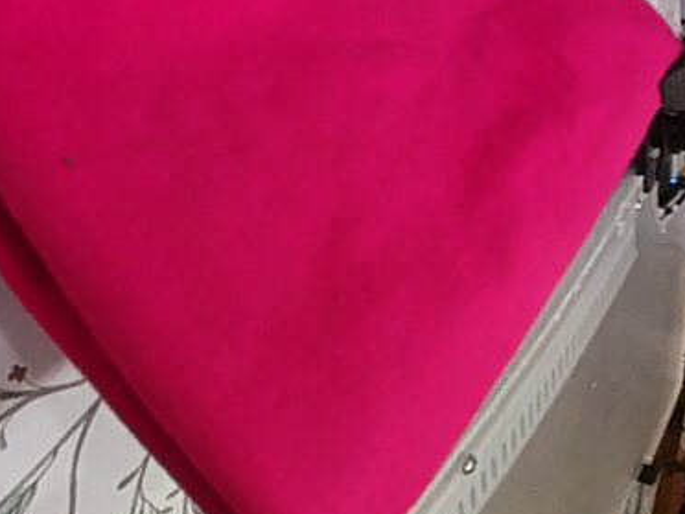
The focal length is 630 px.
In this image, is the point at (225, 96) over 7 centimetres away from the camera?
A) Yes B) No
A)
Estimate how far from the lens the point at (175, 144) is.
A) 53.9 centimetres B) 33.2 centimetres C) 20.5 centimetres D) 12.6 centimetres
D)
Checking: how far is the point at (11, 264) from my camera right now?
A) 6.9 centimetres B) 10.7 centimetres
B)
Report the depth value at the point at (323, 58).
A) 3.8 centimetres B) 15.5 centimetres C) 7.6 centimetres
B)
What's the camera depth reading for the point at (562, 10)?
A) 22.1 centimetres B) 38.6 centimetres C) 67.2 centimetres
A)
